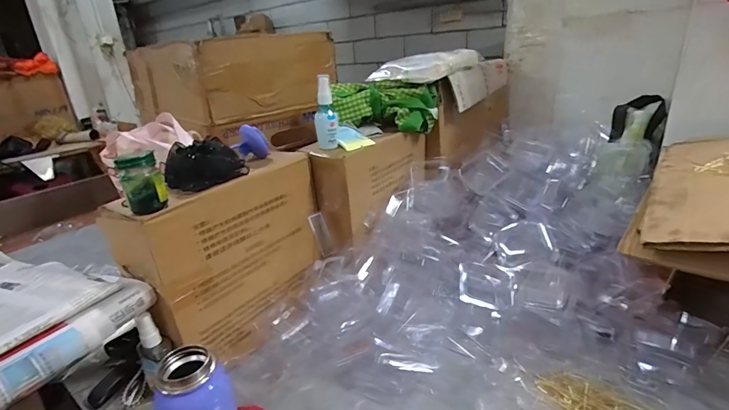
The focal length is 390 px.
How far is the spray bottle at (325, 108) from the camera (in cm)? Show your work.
Edge pixels: (326, 74), (326, 149)
Real span ≈ 12.7 cm
Span in pixels = 149 − 74 = 75 px
Distance = focal length × real span ÷ span in pixels = 390 × 12.7 ÷ 75 = 66.0 cm
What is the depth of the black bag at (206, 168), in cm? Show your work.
Edge pixels: (164, 174), (245, 161)
Real span ≈ 11.4 cm
Span in pixels = √((245 − 164)² + (174 − 161)²) = 82 px
Distance = focal length × real span ÷ span in pixels = 390 × 11.4 ÷ 82 = 54.2 cm
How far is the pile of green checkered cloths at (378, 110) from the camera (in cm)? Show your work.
Edge pixels: (332, 100), (438, 110)
Real span ≈ 20.8 cm
Span in pixels = √((438 − 332)² + (110 − 100)²) = 106 px
Distance = focal length × real span ÷ span in pixels = 390 × 20.8 ÷ 106 = 76.5 cm
